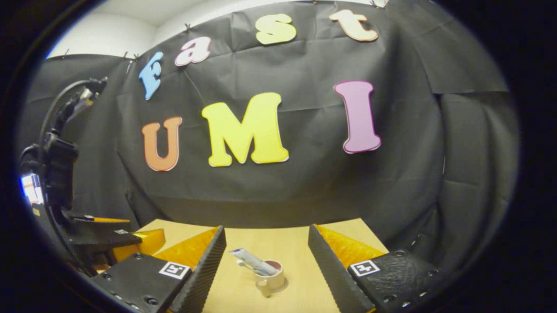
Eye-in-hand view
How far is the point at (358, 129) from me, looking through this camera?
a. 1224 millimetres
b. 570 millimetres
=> b.
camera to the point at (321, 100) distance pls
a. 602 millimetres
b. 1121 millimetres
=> a.
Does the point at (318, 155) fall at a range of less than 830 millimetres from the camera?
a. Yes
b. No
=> a.
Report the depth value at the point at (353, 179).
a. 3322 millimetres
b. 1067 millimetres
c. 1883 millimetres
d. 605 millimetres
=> d.
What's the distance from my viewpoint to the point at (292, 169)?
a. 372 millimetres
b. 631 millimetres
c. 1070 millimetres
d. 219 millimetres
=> b.
